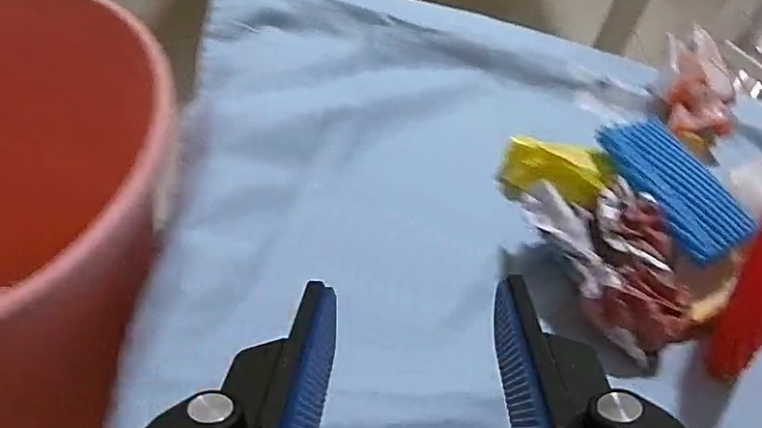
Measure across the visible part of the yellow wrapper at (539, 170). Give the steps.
True size ≈ 5.8 cm
Edge pixels: (498, 166), (613, 178)
Size in the image = √((613 − 498)² + (178 − 166)²) = 116 px
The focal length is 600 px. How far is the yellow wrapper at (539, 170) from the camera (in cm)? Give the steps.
Distance from the camera = focal length × true size ÷ size in the image = 600 × 5.8 ÷ 116 = 30.0 cm
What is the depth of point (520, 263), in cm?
26.0
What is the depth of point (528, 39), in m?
0.373
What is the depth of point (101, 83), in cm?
27.2
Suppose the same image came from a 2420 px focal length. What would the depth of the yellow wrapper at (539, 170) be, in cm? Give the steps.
Distance from the camera = focal length × true size ÷ size in the image = 2420 × 5.8 ÷ 116 = 121.0 cm
